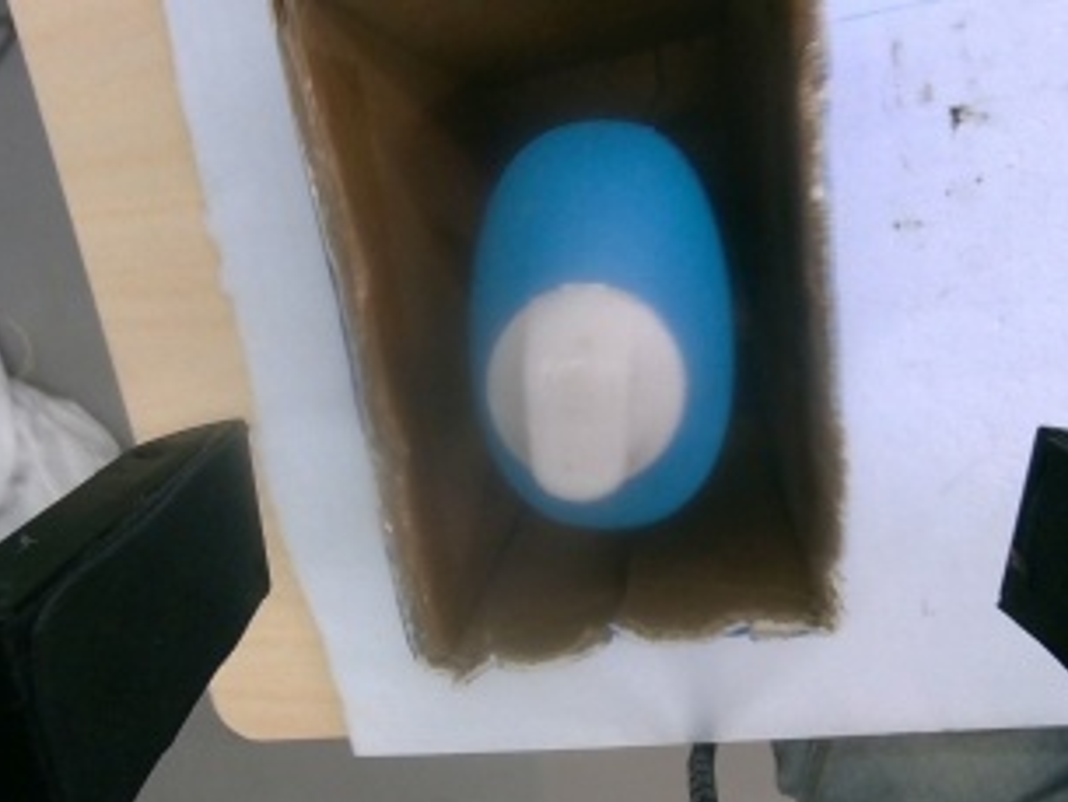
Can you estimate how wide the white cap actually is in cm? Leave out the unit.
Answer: 3.1
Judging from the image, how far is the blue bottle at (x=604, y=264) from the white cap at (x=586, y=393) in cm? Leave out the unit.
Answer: 2.8
